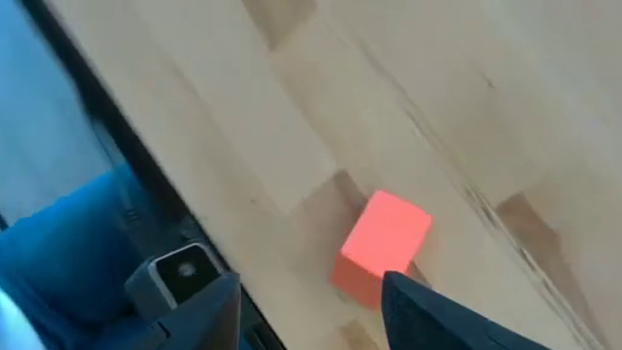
> the red block how wide
Round it. Write numbers in words.
Three centimetres.
> Whats the length of the red block
Round it. Write numbers in words.
Six centimetres.
> Estimate depth: the red block. Round it. Write numbers in words.
Eighteen centimetres.
